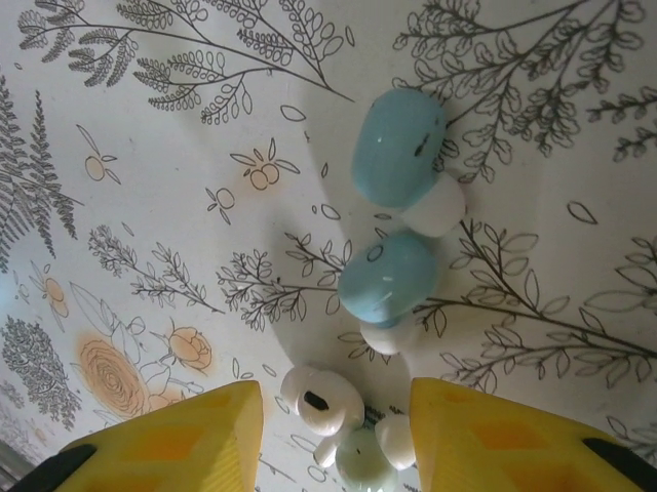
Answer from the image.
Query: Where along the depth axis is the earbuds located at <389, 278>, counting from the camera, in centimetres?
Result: 8cm
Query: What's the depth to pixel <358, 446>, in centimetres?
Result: 10cm
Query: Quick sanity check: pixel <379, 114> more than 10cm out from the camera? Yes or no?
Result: no
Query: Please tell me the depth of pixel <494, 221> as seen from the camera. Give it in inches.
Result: 3in
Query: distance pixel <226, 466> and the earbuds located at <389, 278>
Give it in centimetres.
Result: 4cm
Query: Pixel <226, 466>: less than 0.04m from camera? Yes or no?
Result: no
